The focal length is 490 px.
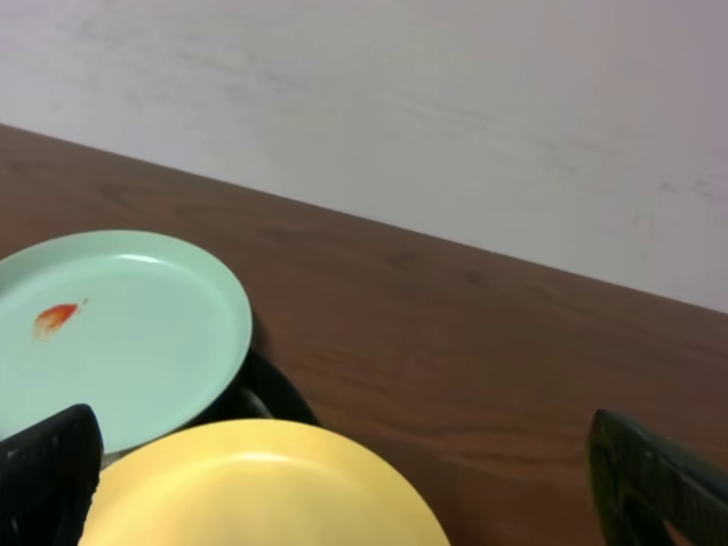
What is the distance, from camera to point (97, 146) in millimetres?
628

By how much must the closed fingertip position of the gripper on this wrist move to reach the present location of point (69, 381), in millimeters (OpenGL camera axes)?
(-172, -31, -191)

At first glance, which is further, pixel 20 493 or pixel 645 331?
pixel 645 331

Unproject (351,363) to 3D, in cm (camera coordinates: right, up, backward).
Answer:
(-1.1, -7.0, -38.5)

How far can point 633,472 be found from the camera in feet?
0.27

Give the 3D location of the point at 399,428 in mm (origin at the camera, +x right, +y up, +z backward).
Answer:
(24, -106, -339)

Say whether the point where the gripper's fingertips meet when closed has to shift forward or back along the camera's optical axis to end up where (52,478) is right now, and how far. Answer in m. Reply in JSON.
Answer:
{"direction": "back", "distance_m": 0.019}

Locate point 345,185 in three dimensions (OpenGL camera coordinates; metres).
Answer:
(-0.025, 0.109, -0.618)

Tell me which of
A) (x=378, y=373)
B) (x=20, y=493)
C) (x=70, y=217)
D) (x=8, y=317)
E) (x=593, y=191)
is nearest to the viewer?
(x=20, y=493)

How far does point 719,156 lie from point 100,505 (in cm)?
64.8

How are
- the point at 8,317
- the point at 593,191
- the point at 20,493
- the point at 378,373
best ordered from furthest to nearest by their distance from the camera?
the point at 593,191, the point at 378,373, the point at 8,317, the point at 20,493

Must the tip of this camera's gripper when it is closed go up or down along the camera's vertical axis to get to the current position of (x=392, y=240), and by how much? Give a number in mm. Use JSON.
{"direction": "up", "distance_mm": 74}

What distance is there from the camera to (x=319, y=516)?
24.3 centimetres

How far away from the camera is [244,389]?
328 mm

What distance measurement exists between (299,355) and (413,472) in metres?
0.12

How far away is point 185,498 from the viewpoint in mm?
242

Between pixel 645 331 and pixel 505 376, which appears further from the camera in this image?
pixel 645 331

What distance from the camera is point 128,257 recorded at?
36.7 cm

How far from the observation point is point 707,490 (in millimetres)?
66

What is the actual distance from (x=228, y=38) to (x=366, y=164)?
0.21m

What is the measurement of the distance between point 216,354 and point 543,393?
0.869ft

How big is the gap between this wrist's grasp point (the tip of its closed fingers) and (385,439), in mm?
246

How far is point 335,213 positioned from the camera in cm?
62.9

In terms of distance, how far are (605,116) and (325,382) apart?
42.6 centimetres

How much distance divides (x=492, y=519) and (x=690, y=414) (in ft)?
0.81

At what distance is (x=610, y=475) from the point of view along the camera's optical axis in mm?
88

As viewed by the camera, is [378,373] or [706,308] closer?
[378,373]
